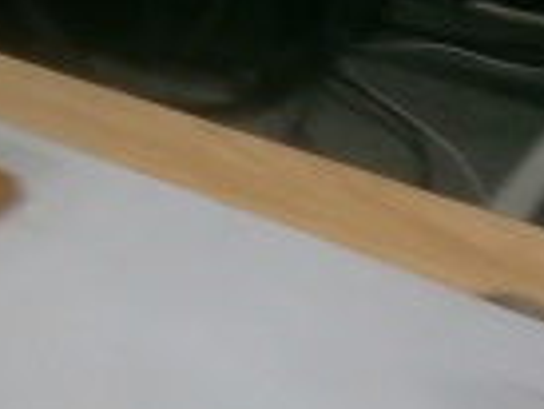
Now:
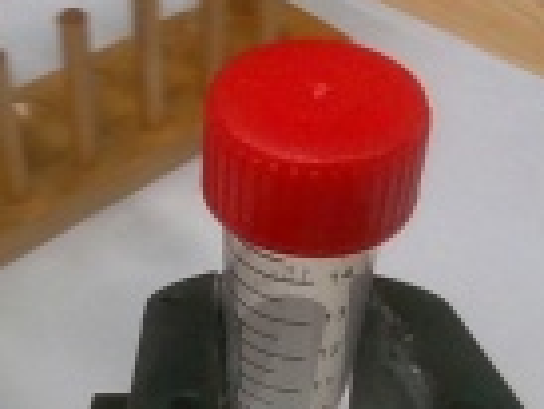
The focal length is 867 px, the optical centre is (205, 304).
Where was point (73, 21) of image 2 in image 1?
out of view
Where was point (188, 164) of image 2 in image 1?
out of view
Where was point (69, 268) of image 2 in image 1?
out of view
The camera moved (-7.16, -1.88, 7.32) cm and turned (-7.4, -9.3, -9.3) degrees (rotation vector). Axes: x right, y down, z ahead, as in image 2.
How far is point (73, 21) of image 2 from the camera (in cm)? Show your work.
In image 1: out of view, so can't triangulate
Depth by eye ≈ 27.0 cm
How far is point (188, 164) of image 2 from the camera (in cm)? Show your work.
In image 1: out of view, so can't triangulate
Depth by eye ≈ 33.7 cm
